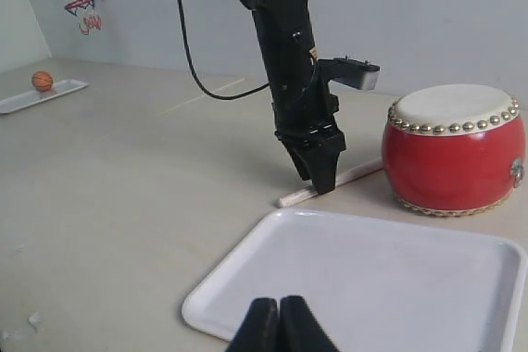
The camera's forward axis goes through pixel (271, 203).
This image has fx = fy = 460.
Input: Where would the drum be in the camera's coordinate system (x right, y up, z backward)? Give x, y, z in cm.
Output: 17.0, 6.0, -42.7
